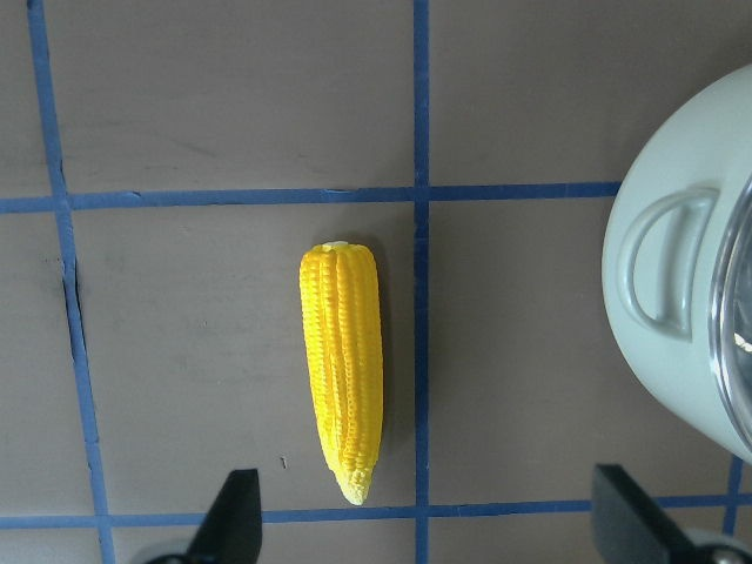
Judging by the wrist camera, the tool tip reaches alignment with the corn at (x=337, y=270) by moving up.
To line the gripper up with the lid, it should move 0.146 m to the right and 0.050 m up.
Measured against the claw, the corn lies left.
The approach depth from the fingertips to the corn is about 0.173 m.
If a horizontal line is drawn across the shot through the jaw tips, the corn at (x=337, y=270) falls above it.
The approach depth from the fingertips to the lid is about 0.088 m.
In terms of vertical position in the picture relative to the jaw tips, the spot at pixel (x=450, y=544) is further down.
